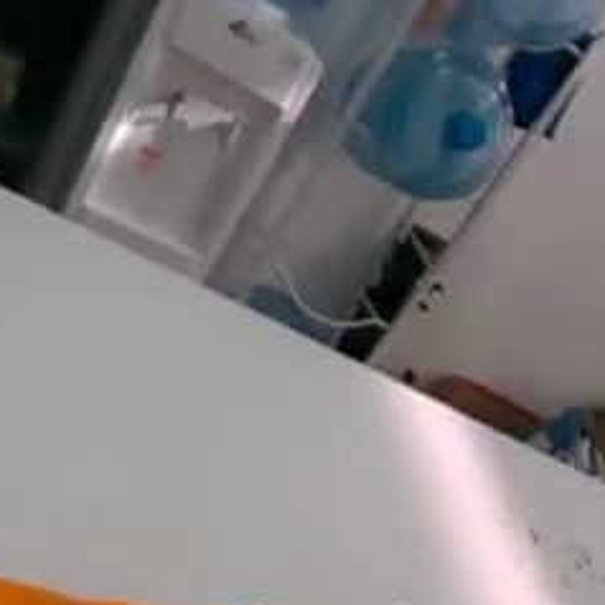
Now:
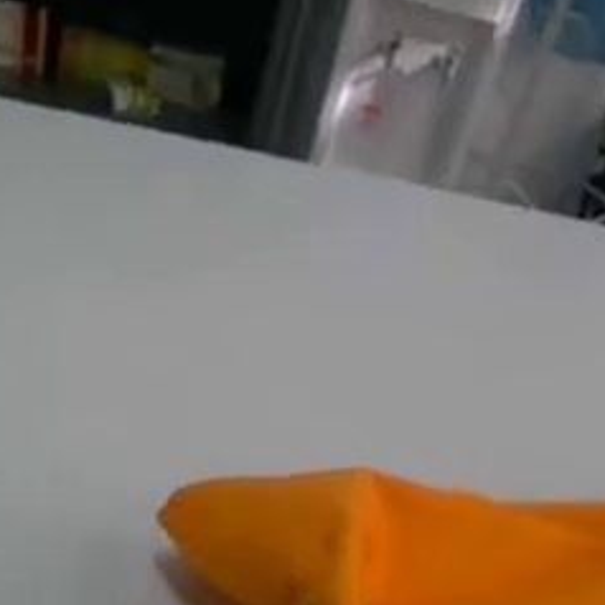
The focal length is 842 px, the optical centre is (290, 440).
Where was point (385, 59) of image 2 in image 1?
[167, 108]
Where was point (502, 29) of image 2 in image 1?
[287, 115]
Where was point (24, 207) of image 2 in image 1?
out of view
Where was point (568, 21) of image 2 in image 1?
[352, 130]
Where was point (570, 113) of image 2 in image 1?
[361, 221]
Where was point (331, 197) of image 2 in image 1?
out of view
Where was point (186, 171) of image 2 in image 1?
out of view
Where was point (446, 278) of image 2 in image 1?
out of view
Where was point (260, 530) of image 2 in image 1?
out of view
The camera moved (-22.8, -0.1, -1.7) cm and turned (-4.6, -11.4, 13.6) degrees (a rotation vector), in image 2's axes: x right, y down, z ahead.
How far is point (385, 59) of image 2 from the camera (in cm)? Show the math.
Same point in image 1: (167, 108)
Lens distortion: small
With the camera's turn undone = (167, 108) rotated by (4.6, 11.4, -13.6) degrees = (249, 54)
Disparity in x = 249 - 385 = -136 px
Pixels from centre = 249 - 290 = -41 px
Depth = (focal length · move right - pixels from centre · move ahead) / disparity = (842 · (-22.8) - (-41) · (-1.7)) / (-136) = (-19197.6 - 69.7) / (-136) = -19267.3 / (-136) = 141.7 cm
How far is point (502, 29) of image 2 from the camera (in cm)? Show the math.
Same point in image 1: (287, 115)
Lens distortion: small
With the camera's turn undone = (287, 115) rotated by (4.6, 11.4, -13.6) degrees = (369, 21)
Disparity in x = 369 - 502 = -133 px
Pixels from centre = 369 - 290 = 79 px
Depth = (focal length · move right - pixels from centre · move ahead) / disparity = (842 · (-22.8) - 79 · (-1.7)) / (-133) = (-19197.6 - (-134.3)) / (-133) = -19063.3 / (-133) = 143.3 cm
